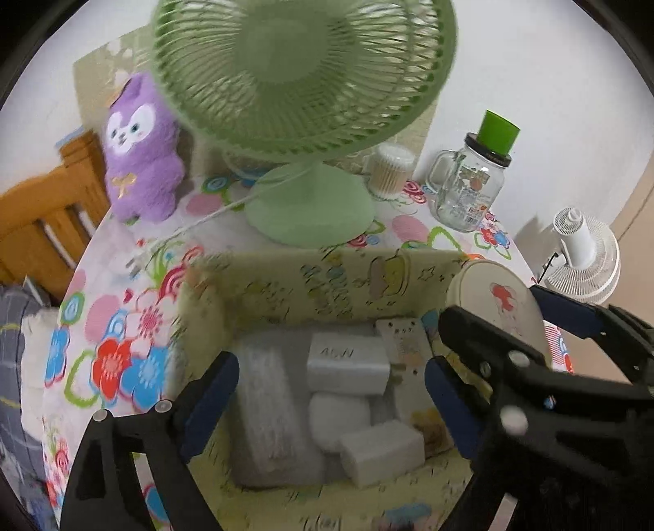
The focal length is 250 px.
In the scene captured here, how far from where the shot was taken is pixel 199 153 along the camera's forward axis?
31.8 cm

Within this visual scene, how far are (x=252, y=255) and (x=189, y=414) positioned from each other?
9.7cm

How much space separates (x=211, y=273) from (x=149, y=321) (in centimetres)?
13.4

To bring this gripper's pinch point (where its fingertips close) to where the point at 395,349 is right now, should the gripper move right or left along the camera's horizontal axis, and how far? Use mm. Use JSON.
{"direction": "right", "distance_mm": 53}

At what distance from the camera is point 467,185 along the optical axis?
283mm

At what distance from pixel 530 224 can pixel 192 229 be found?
33.11 inches

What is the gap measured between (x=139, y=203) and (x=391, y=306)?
1.083ft

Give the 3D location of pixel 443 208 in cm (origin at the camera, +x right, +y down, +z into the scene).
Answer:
(16.6, -11.4, 33.1)

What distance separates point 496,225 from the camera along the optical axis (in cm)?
38.0

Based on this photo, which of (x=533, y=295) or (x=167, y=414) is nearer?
(x=167, y=414)

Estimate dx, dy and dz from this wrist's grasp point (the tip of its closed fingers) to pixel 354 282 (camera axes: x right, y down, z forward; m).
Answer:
(0.017, -0.037, 0.040)

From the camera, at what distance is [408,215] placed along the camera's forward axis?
0.35 meters

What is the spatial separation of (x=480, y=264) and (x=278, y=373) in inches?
5.70

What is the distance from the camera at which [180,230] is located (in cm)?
27.6

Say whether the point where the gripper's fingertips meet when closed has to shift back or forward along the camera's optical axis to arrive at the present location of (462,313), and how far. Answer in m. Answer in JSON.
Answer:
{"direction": "back", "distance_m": 0.039}

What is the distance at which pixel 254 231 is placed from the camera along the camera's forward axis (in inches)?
11.37

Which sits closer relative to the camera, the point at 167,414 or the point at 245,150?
the point at 167,414

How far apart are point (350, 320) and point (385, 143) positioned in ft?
1.02

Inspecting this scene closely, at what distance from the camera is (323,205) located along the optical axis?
300mm

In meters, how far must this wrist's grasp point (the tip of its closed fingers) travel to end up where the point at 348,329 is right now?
0.08

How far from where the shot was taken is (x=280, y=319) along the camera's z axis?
19.2cm

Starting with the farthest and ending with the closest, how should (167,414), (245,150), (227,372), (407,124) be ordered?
(245,150)
(407,124)
(227,372)
(167,414)

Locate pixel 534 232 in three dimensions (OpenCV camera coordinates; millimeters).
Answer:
(657, -172, 599)

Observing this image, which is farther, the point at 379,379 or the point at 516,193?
the point at 516,193

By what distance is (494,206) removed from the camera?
0.50 meters

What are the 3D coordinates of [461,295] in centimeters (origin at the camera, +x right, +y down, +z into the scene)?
(6.2, 0.5, 10.7)

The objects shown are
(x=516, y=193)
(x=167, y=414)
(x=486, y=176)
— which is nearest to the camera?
(x=167, y=414)
